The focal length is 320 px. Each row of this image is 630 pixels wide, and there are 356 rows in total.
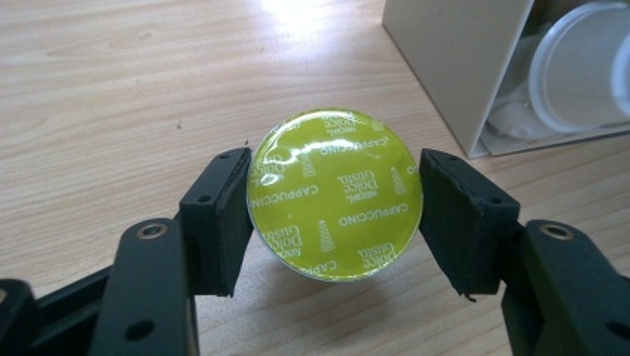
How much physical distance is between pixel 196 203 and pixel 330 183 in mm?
35

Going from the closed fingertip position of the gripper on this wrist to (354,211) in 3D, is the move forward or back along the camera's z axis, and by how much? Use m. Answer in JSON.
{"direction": "back", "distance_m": 0.020}

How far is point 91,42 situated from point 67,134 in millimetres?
82

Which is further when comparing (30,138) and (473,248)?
(30,138)

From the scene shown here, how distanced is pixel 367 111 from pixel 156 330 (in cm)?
16.4

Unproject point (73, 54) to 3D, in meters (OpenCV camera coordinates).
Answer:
(-0.162, -0.083, 0.214)

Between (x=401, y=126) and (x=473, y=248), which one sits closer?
(x=473, y=248)

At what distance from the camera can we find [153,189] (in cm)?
16.2

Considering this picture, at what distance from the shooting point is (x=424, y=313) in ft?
0.439

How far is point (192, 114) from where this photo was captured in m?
0.187

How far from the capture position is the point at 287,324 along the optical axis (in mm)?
131

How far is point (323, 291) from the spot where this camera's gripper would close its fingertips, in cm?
6.1

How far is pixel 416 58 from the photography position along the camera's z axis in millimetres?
200

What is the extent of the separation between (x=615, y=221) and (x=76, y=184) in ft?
0.881

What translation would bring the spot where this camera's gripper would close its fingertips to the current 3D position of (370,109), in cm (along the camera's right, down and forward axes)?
(2.8, -3.6, 8.3)

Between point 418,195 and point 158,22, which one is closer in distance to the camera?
point 418,195

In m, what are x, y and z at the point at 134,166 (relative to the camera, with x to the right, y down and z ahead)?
(-0.095, -0.006, 0.169)

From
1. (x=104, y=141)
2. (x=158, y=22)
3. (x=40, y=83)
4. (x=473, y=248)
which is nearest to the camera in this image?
(x=473, y=248)

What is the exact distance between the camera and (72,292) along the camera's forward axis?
6.5 centimetres

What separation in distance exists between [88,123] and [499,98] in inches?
8.65

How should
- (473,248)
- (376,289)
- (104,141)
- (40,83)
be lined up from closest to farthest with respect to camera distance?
(473,248), (376,289), (104,141), (40,83)

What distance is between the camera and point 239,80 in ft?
0.662

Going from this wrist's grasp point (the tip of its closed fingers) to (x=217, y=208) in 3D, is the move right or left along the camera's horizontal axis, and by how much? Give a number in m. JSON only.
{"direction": "left", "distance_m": 0.027}

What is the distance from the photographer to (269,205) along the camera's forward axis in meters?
0.087

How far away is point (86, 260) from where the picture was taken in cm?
14.4

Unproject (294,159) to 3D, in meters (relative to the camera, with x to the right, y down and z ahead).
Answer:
(-0.006, -0.005, 0.089)

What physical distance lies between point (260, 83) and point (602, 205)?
0.196m
